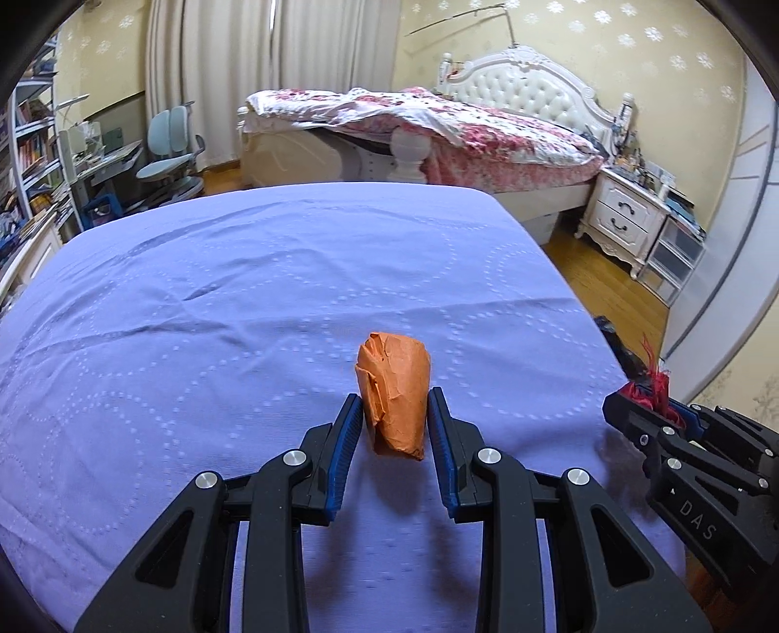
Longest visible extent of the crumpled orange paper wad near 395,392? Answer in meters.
About 0.050 m, I think.
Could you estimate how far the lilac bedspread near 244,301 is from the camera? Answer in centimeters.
Roughly 20.0 cm from the viewpoint.
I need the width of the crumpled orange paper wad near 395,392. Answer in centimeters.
About 2.6 cm.
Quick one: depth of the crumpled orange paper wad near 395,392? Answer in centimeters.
Approximately 11.0 cm.
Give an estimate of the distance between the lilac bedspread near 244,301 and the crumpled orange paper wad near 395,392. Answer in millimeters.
Roughly 148 mm.
